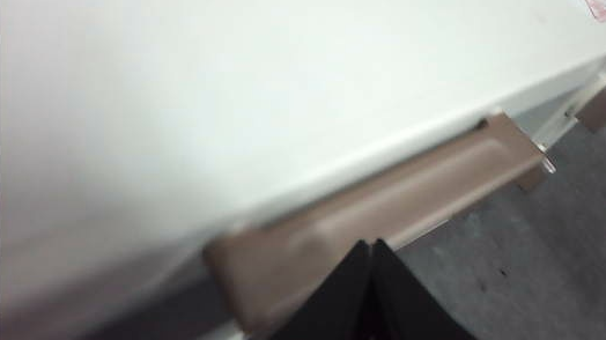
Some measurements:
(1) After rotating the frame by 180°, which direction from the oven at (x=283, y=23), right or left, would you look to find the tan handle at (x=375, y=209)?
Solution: left
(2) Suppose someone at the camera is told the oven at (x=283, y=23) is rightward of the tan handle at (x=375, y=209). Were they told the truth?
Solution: no
